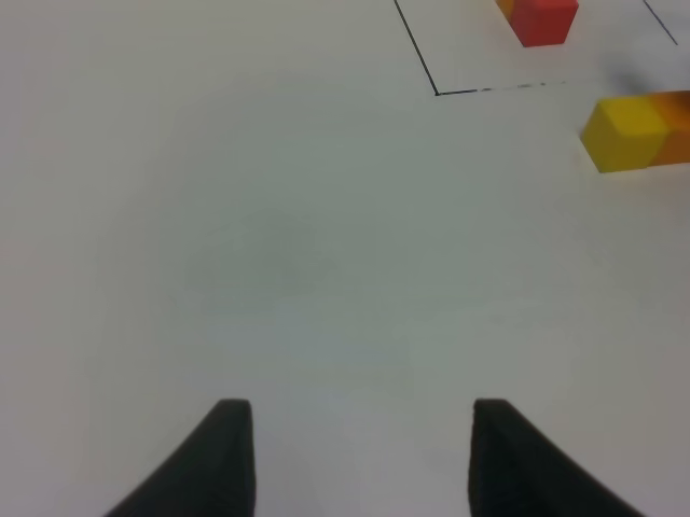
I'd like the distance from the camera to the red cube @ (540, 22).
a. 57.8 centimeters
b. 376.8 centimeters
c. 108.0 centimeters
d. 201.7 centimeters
a
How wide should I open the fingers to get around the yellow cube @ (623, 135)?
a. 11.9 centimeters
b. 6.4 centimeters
b
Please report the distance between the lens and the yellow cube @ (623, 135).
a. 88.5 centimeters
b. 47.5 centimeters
b
